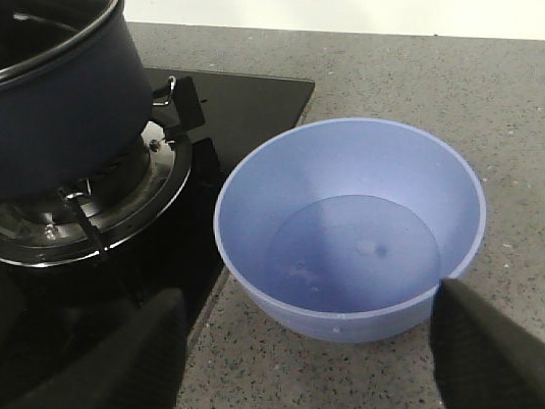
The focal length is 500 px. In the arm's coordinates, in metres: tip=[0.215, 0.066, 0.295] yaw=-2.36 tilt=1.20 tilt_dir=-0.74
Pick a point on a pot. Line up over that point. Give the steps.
Pot: pixel (67, 95)
Spot straight below the gripper: below the image
Error right in the image: about -0.140 m
Error up in the image: about 0.181 m
Image right, in the arm's axes = (cos(yaw), sin(yaw)) = (cos(-2.36), sin(-2.36)) = (-0.710, -0.704)
Image up, in the arm's axes = (-sin(yaw), cos(yaw)) = (0.704, -0.710)
Move = error right * image right + error up * image up = -0.140 * (-0.710, -0.704) + 0.181 * (0.704, -0.710) = (0.227, -0.030) m
New position = tip + move = (0.215, 0.066) + (0.227, -0.030) = (0.442, 0.036) m
Length of the move = sqrt(0.227^2 + (-0.030)^2) = 0.229 m
Already lined up (within 0.02 m)? 0.229 >= 0.02, so no
